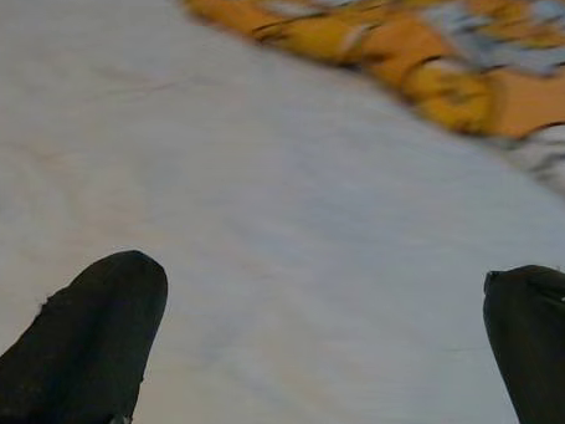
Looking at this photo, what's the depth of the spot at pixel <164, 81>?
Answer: 63.4 cm.
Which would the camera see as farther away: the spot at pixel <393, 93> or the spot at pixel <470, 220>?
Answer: The spot at pixel <393, 93>.
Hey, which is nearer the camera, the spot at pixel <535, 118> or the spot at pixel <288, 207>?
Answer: The spot at pixel <288, 207>.
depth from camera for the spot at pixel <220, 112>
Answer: 56.9 cm.
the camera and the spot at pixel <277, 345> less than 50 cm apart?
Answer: Yes.
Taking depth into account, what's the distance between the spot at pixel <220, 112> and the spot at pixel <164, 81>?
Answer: 11.2 cm.
